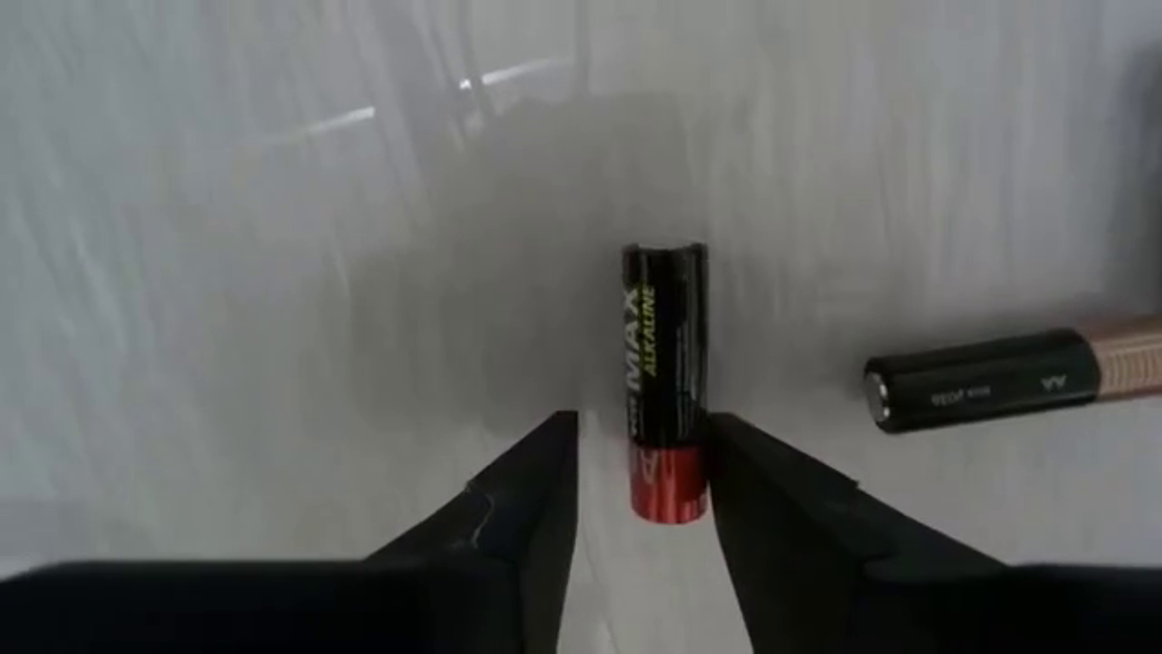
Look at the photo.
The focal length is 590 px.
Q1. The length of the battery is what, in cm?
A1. 4.5

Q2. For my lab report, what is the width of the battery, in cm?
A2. 1.3

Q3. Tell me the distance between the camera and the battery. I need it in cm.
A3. 9.0

